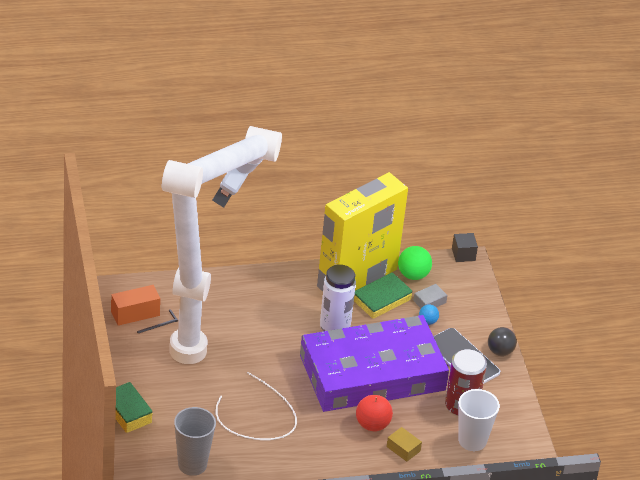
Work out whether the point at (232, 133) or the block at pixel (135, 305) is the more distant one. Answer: The point at (232, 133)
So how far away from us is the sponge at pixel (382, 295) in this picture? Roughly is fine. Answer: 4.9 m
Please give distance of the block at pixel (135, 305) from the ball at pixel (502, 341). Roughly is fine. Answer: 0.7 m
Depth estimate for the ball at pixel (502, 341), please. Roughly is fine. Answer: 4.8 m
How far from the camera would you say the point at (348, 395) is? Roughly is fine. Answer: 4.7 m
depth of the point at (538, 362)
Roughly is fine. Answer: 5.9 m
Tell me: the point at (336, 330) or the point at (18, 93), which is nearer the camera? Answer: The point at (336, 330)
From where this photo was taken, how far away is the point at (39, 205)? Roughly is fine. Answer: 6.1 m
